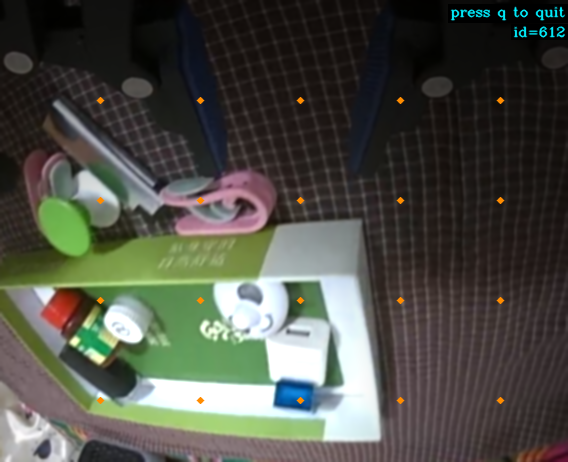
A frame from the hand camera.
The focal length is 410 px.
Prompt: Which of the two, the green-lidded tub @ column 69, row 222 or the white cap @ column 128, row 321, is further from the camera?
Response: The white cap

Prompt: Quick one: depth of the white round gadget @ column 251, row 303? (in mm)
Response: Around 183 mm

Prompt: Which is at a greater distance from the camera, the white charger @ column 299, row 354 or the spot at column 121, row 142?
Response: The white charger @ column 299, row 354

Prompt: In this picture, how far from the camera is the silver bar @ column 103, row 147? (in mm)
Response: Around 168 mm

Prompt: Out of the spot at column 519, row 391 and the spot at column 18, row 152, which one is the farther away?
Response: The spot at column 519, row 391

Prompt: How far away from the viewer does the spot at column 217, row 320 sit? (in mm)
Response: Around 229 mm

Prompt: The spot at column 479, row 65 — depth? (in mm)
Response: Around 69 mm

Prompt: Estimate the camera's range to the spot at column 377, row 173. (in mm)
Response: Around 159 mm

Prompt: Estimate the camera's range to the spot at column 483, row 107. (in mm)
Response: Around 131 mm

